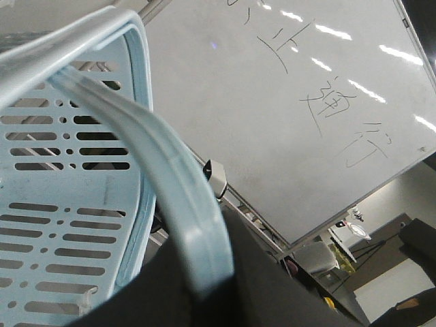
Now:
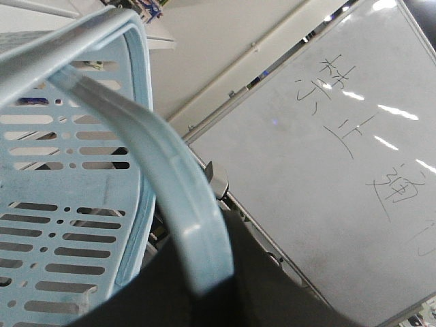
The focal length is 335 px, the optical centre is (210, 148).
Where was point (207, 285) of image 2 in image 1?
moved
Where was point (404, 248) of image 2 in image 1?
[333, 161]
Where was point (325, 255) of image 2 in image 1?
[260, 174]
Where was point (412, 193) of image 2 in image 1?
[344, 107]
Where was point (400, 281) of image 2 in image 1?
[329, 191]
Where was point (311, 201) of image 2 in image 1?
[246, 121]
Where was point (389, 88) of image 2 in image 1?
out of view
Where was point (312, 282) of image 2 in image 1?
[248, 201]
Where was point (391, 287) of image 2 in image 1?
[321, 198]
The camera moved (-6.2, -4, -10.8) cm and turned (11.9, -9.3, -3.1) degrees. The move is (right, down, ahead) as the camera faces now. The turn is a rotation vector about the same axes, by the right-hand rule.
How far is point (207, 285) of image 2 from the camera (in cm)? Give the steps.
Match in image 1: it moved, so can't triangulate
Depth by eye ≈ 7.4 cm
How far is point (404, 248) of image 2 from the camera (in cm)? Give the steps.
Match in image 1: (333, 161)
Lens distortion: small
Without the rotation = (333, 161) rotated by (-11.9, 9.3, 3.1) degrees = (402, 245)
Disparity in y = 245 − 248 = -3 px, too small to triangulate
Depth by eye ≈ 130.7 cm
